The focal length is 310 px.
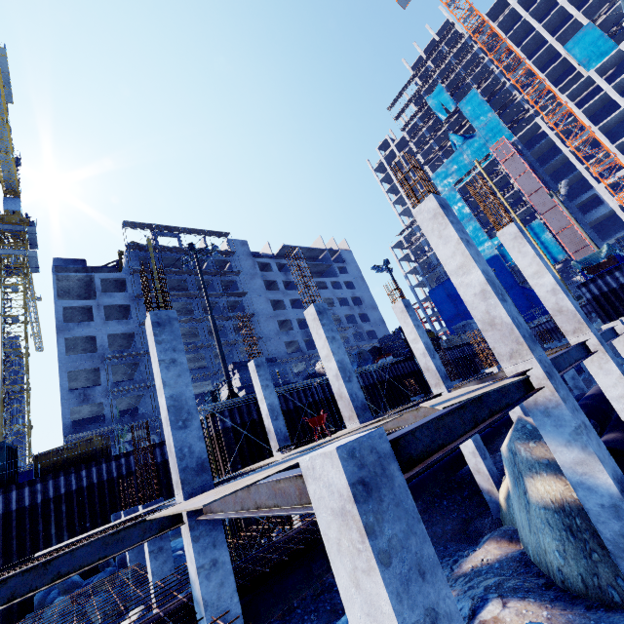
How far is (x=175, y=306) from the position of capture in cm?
4612

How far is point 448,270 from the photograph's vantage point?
683 centimetres

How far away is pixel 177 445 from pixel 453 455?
1239 cm

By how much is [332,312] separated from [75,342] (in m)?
40.4

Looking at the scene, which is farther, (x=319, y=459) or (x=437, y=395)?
(x=437, y=395)

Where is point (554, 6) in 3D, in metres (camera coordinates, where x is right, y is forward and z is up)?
(44.97, 57.91, 56.73)

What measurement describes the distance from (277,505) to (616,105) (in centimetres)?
7541

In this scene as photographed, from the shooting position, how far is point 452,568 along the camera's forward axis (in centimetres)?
876

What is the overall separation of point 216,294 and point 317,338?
40014mm

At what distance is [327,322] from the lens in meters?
10.5

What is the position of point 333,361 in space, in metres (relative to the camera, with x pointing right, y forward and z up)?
(0.69, 9.86, -1.56)

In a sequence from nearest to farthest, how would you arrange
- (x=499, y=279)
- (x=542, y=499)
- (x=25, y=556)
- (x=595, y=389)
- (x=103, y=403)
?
(x=542, y=499)
(x=595, y=389)
(x=25, y=556)
(x=103, y=403)
(x=499, y=279)

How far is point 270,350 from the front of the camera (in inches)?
1928

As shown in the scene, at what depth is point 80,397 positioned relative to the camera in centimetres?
3306

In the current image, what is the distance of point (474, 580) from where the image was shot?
25.0 feet

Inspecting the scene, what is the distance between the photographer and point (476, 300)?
642 cm

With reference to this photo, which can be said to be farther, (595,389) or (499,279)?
(499,279)

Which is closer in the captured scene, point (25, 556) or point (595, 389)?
point (595, 389)

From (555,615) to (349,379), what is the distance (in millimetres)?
6160

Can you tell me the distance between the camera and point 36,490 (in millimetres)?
17094

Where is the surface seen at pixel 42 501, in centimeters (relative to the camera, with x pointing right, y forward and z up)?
(-1472, 1703, -1035)

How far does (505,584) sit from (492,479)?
5.04 m

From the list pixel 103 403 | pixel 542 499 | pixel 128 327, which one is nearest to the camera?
pixel 542 499
